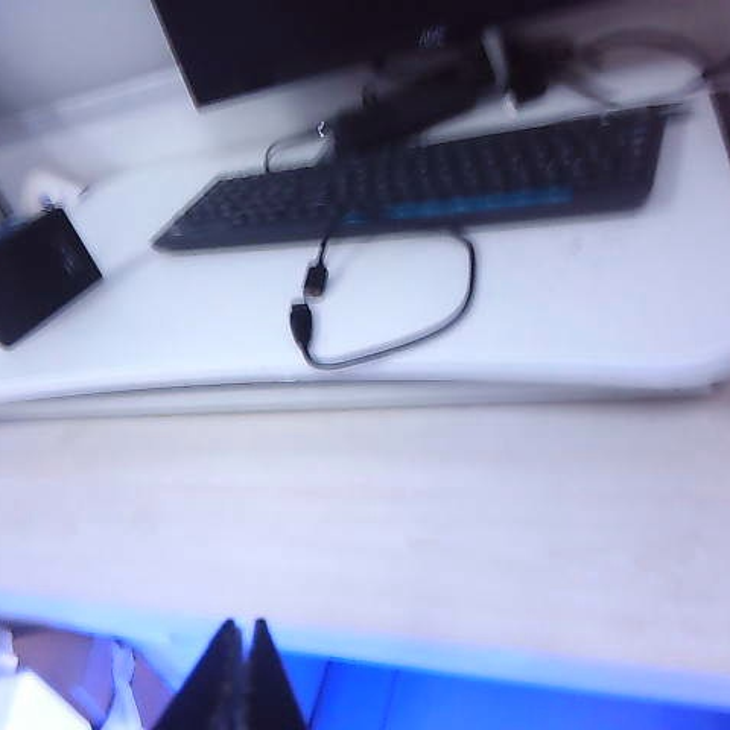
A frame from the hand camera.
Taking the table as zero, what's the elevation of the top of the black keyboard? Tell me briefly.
Its top is 0.079 metres up.
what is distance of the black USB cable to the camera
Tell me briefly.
It's about 0.520 metres away.
